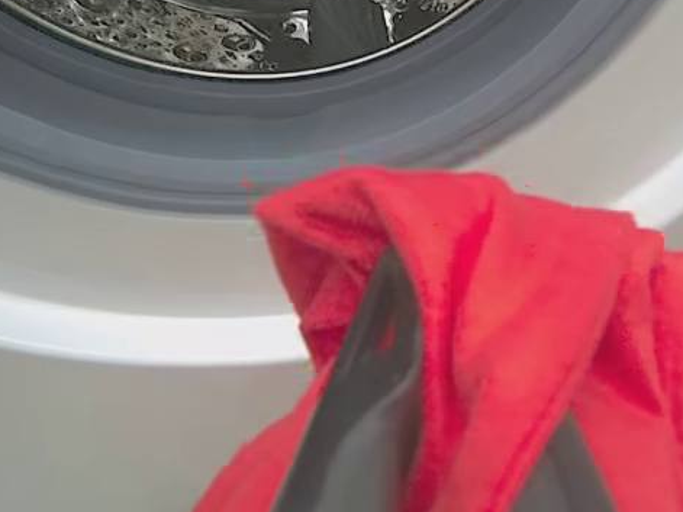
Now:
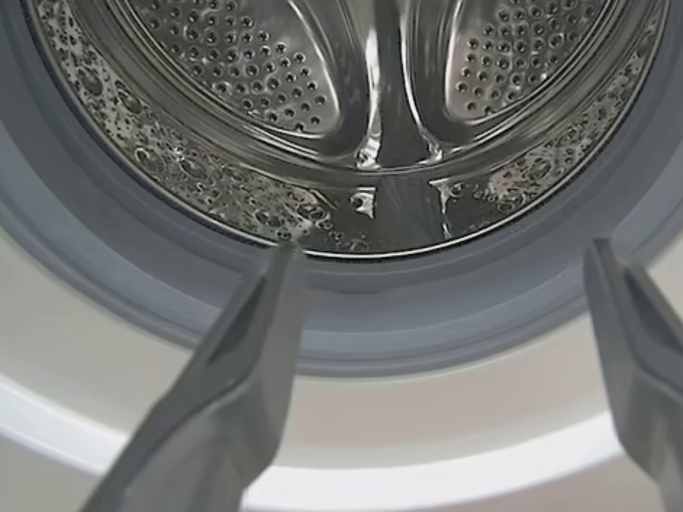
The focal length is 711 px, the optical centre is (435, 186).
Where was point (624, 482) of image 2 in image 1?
hidden
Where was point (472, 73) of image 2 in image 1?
out of view
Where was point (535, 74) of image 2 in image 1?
out of view
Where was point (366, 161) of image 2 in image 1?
out of view
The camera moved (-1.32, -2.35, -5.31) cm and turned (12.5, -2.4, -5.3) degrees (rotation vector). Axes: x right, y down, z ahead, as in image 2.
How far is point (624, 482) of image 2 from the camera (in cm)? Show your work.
Same point in image 1: hidden, so can't triangulate
Depth by eye: about 36.7 cm
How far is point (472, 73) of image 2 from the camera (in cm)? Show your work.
Same point in image 1: out of view, so can't triangulate
Depth by eye: about 62.0 cm
